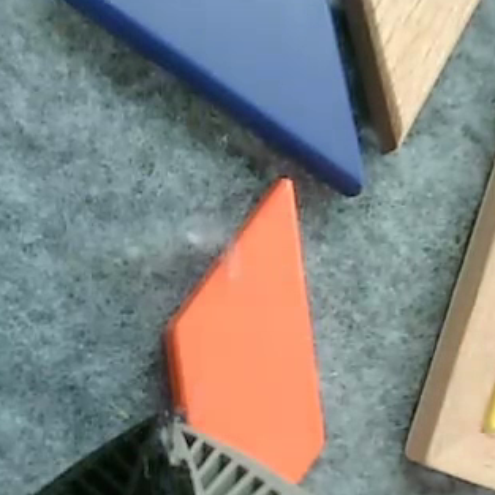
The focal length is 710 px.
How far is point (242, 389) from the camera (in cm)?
12.2
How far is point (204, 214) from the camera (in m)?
0.128
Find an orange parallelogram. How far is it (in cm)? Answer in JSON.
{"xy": [249, 340], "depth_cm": 12.2}
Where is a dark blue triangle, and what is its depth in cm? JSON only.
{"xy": [230, 32], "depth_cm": 11.9}
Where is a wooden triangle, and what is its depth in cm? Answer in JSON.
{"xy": [411, 24], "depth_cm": 12.6}
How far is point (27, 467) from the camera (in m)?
0.123
